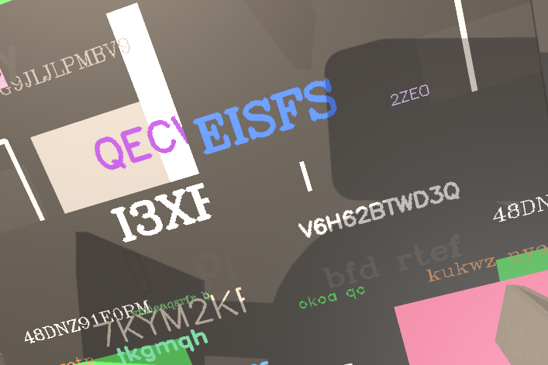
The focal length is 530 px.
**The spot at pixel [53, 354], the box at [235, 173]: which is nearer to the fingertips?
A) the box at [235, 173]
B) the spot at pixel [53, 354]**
A)

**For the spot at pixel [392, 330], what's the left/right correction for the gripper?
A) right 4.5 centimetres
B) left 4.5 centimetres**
A)

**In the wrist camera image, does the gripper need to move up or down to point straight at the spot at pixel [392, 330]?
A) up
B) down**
B)

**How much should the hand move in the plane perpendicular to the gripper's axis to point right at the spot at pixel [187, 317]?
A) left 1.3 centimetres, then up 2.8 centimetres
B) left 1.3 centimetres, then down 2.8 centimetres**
B)

